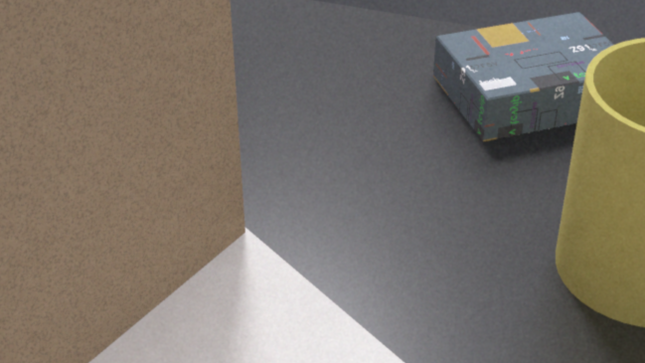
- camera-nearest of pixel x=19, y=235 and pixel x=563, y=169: pixel x=19, y=235
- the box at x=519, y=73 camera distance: 56.3 centimeters
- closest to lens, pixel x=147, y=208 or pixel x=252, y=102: pixel x=147, y=208
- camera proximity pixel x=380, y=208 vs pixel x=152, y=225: pixel x=152, y=225
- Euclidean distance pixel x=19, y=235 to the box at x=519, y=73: 28.9 centimeters
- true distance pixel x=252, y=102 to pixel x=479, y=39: 12.9 centimeters
